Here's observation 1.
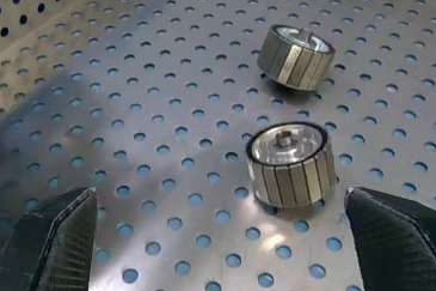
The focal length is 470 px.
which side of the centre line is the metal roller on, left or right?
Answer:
right
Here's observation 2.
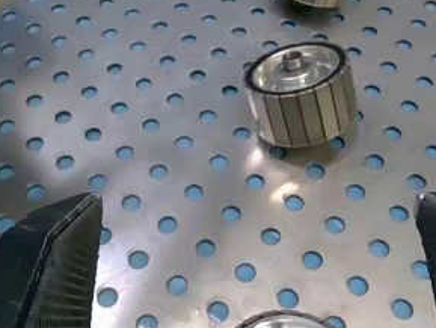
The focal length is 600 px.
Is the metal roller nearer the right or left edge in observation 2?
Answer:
right
